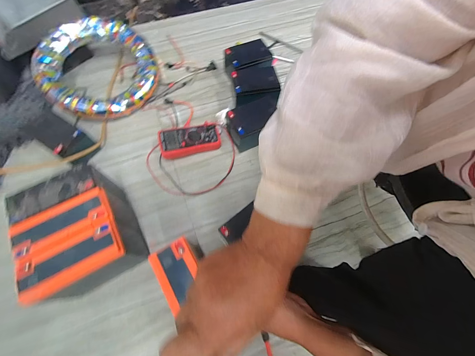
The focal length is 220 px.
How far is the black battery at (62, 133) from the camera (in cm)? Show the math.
Opposite edges: (37, 119), (92, 157)
Physical size ≈ 21.2 cm
Apparent size = √((92 - 37)² + (157 - 119)²) = 67 px
Distance = focal length × physical size / apparent size = 220 × 21.2 / 67 = 69.6 cm
